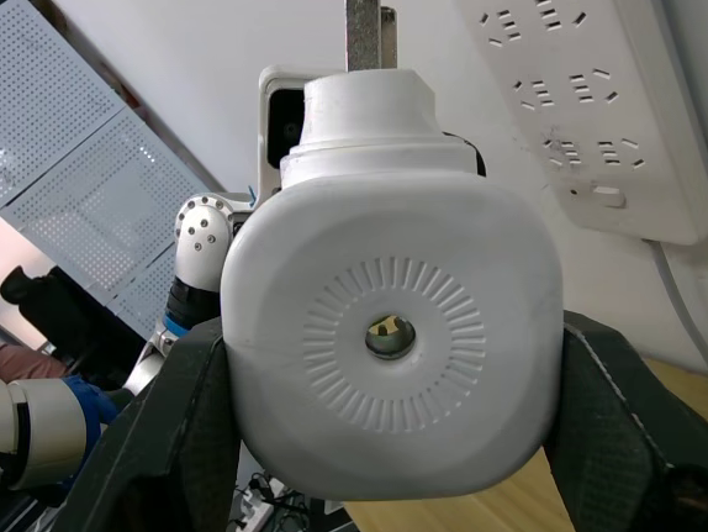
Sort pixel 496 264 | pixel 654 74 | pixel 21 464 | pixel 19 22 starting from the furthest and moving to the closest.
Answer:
pixel 19 22 → pixel 21 464 → pixel 654 74 → pixel 496 264

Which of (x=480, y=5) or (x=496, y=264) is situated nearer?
(x=496, y=264)

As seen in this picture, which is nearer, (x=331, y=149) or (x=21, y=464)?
(x=331, y=149)

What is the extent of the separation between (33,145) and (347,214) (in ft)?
4.550

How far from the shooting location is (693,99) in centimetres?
23.2

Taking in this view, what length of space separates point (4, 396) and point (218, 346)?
0.294m

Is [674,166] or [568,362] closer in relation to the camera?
[568,362]

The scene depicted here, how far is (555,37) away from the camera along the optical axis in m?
0.239

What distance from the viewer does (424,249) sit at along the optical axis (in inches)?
3.01

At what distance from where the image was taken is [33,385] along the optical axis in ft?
1.007

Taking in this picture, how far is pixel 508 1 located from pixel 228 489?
0.257 metres

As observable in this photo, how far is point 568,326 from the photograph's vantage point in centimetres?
8.4

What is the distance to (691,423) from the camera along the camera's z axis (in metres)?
0.062

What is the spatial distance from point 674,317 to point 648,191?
16.1 centimetres

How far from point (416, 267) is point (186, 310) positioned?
0.954ft

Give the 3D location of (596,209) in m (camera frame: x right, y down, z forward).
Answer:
(0.157, -0.037, 0.313)

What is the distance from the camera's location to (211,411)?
7.2cm

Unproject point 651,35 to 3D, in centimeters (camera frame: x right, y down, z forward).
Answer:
(12.8, -9.9, 20.7)

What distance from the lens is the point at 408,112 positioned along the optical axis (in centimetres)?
8.2

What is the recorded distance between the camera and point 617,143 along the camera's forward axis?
25.8cm

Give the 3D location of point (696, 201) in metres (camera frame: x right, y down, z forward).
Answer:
(0.179, -0.034, 0.253)

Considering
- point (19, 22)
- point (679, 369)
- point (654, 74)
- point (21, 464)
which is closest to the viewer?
point (654, 74)

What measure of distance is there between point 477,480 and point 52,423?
0.305m
